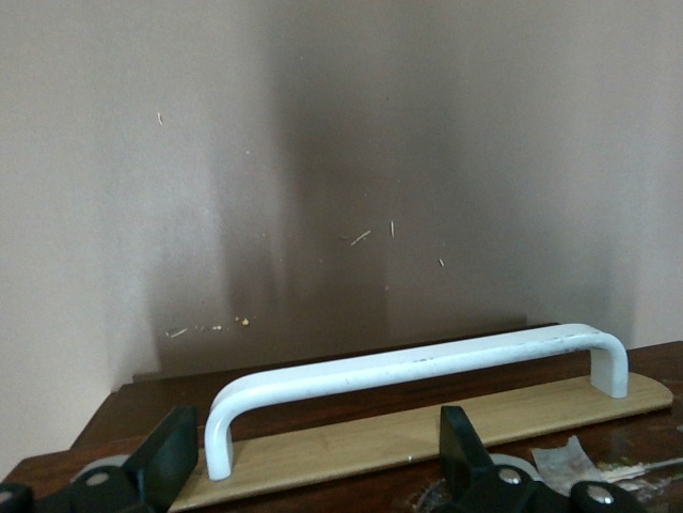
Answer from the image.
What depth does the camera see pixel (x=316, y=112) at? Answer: About 28 cm.
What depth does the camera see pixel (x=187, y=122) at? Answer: About 26 cm.
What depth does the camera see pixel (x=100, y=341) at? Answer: About 27 cm.
